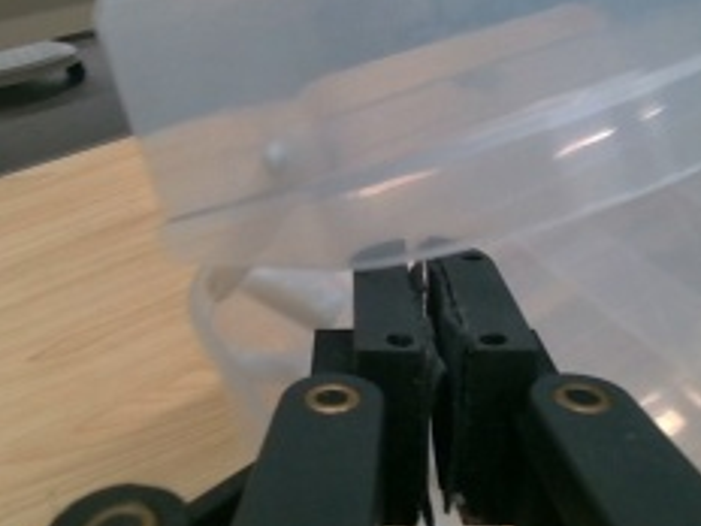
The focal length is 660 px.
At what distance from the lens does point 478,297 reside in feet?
0.298

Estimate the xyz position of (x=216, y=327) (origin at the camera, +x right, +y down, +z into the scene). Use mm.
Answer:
(-69, 33, 339)

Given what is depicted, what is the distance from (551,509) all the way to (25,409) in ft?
0.987

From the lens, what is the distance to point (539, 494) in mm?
70

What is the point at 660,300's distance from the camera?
33.0cm

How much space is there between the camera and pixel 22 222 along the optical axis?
415 millimetres

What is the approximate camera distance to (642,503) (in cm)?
5.3

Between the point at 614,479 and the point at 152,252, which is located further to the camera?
the point at 152,252

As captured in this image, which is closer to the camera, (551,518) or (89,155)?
(551,518)

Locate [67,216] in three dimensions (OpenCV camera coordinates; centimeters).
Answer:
(-18.2, -3.0, 42.0)

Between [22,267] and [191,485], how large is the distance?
0.187 m

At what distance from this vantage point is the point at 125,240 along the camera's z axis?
401 mm

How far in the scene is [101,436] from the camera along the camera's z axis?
0.979 ft

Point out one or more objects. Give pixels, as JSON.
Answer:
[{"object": "top tier", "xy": [494, 61]}]

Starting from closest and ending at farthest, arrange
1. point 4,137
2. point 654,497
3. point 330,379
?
point 654,497 → point 330,379 → point 4,137

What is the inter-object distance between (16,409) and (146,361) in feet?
0.205

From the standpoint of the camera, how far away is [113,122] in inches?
64.26

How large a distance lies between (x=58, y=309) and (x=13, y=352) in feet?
0.108
